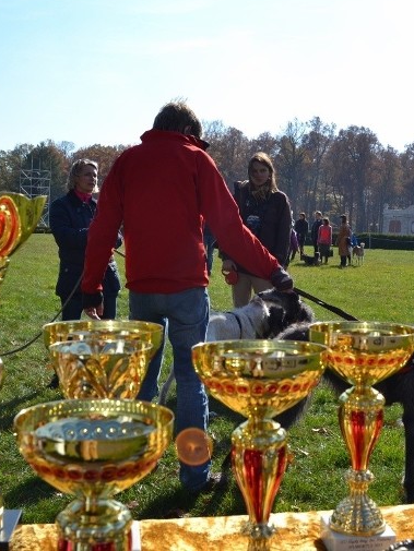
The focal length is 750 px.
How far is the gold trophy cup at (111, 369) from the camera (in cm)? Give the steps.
Edges: (45, 333), (162, 336)
True span ≈ 32.3 cm
Span in the image = √((162 − 45)² + (336 − 333)²) = 117 px
Depth = focal length × true span / span in the image = 750 × 32.3 / 117 = 207.1 cm
